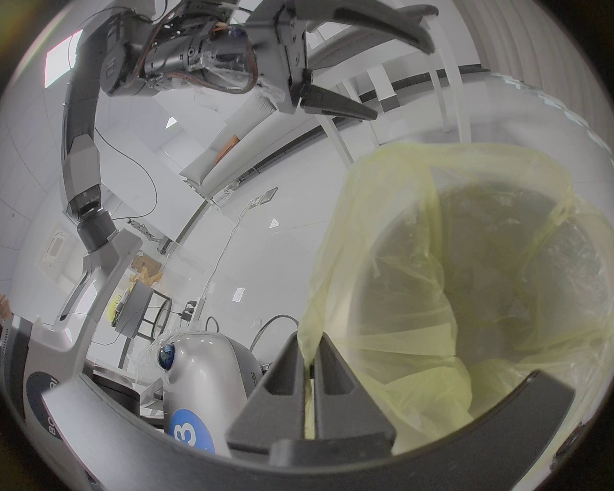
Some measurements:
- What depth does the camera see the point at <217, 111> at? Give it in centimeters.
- 181.3 cm.
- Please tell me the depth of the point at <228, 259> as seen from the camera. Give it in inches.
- 35.3 in.
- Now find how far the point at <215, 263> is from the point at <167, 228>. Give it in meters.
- 2.795 m.
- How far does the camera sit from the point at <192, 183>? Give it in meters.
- 2.140 m.
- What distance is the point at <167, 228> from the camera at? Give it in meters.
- 2.682 m.
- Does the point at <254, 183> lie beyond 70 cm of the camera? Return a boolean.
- True
